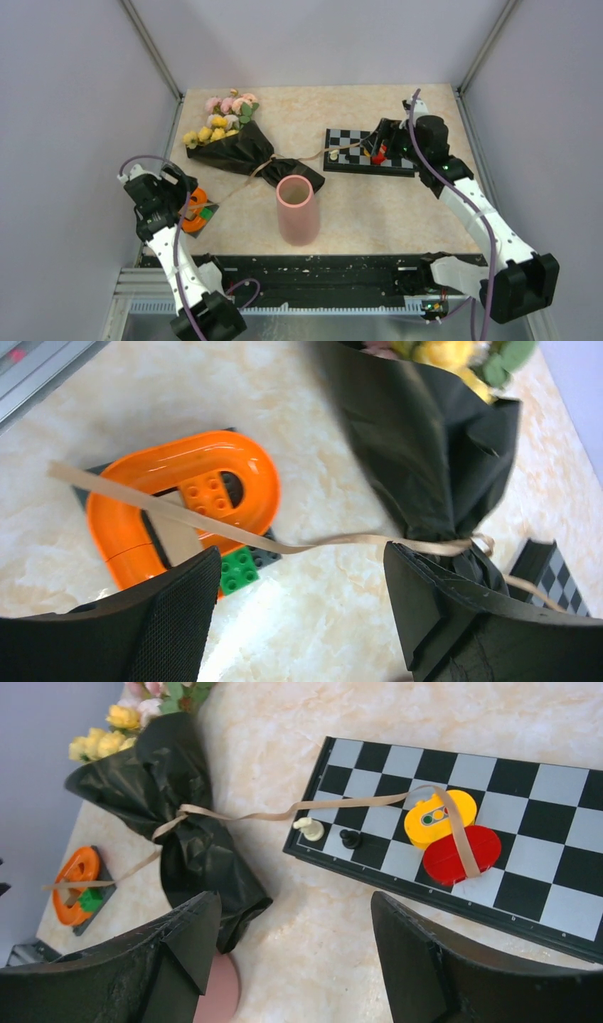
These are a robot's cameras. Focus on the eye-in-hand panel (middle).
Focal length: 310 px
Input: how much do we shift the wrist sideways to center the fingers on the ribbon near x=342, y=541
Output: About 1.5 inches to the right, I think.
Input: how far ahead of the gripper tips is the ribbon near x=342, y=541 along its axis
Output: That'd be 4.3 inches.
